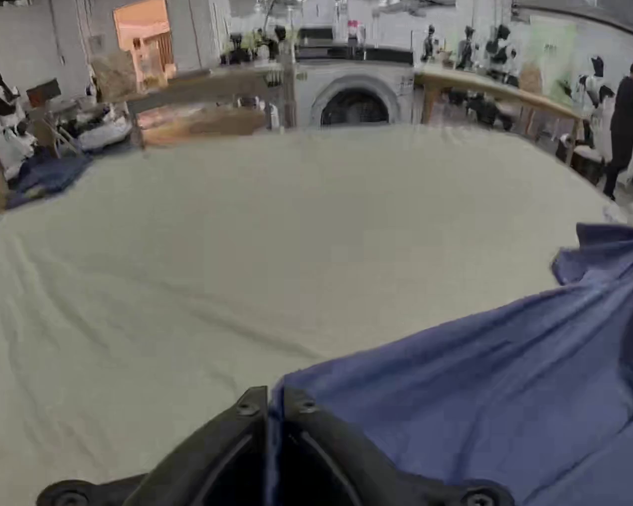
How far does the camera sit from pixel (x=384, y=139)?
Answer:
0.79m.
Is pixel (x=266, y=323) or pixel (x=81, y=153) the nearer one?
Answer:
Pixel (x=266, y=323).
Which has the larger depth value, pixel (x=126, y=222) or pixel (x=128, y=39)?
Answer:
Pixel (x=128, y=39).
